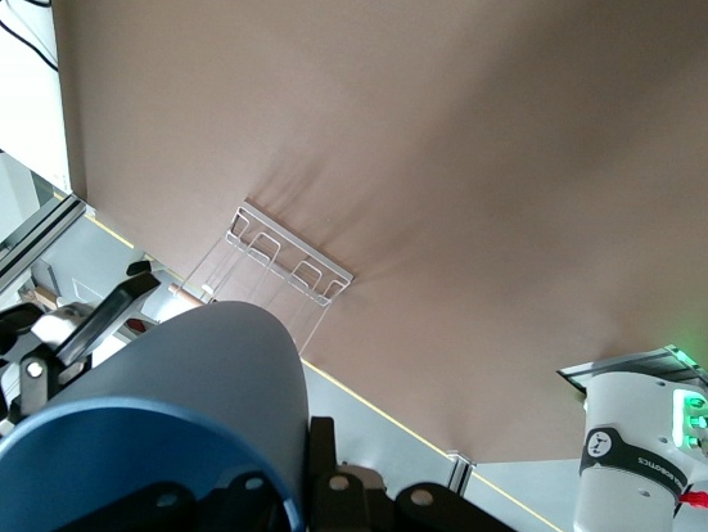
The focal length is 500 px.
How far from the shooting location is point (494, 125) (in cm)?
52.1

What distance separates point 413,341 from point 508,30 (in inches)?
24.40

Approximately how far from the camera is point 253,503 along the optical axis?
0.110 metres

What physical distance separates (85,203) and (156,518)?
3.990 feet

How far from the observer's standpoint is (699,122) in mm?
432

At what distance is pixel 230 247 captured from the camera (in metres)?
0.979

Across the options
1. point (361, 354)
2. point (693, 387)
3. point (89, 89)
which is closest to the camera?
point (693, 387)

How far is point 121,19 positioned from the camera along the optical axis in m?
0.638

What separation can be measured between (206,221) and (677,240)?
0.760 metres

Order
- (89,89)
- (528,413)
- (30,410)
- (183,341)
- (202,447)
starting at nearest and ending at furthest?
(183,341) < (202,447) < (30,410) < (89,89) < (528,413)

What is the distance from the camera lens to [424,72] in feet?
1.671

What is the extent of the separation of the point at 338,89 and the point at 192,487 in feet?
1.598

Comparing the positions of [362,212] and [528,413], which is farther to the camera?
[528,413]

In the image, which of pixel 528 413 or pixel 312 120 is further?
pixel 528 413

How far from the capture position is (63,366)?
0.349 meters

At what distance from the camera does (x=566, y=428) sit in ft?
3.123

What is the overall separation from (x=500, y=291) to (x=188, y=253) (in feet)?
2.297

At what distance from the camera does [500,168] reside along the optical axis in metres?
0.560

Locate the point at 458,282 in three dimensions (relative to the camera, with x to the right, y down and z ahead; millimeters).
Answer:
(156, 24, 752)

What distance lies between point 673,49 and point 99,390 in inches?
18.44

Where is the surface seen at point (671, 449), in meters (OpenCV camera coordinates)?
(0.404, 0.233, 0.637)

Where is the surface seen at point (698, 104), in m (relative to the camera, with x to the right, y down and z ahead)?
(0.290, -0.136, 0.421)

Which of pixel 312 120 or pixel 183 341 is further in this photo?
pixel 312 120
